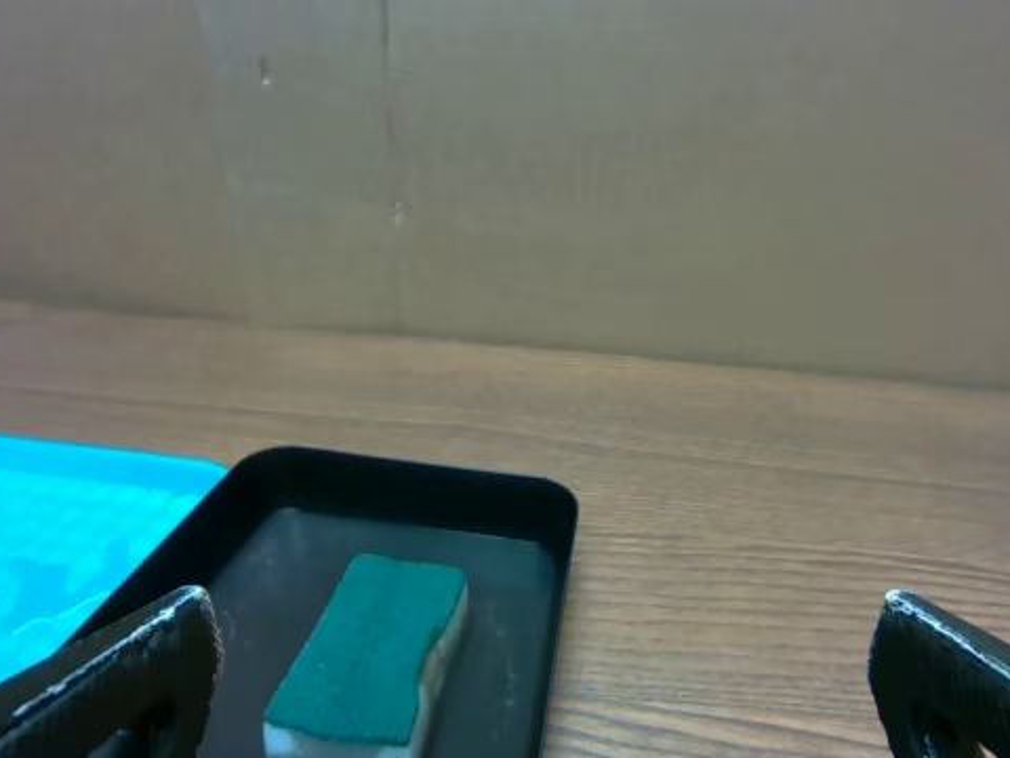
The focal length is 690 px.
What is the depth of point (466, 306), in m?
0.63
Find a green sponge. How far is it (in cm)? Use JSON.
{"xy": [352, 704], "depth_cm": 25.2}
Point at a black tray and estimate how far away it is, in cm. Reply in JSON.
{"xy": [306, 508], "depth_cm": 39.4}
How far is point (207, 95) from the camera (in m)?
0.56
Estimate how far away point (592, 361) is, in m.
0.63
